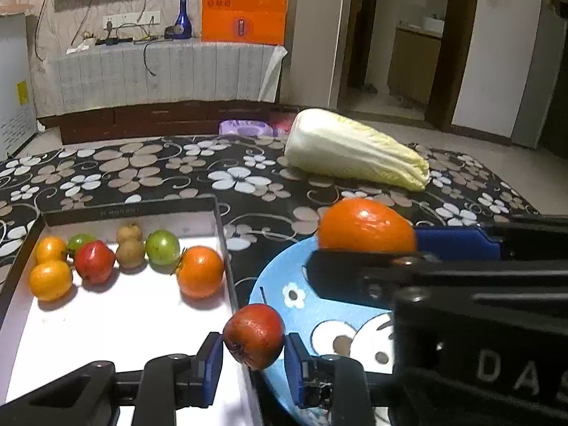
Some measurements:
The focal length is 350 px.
(1) Working up from the photo's lower edge, would the pale napa cabbage at pixel [325, 143] be met later than the orange fruit at pixel [199, 271]?
Solution: yes
(2) Turn the picture upside down. Is the orange fruit at pixel [199, 271] now to the left or right of the pale napa cabbage at pixel [325, 143]?
Solution: right
(3) If the picture loses rows of pixels from its top, does the pale napa cabbage at pixel [325, 143] outlast the orange fruit at pixel [199, 271]?
Solution: no
(4) In this frame rotated by 180 degrees, is the orange fruit at pixel [199, 271] to the right or left of the pale napa cabbage at pixel [325, 143]?
Solution: right
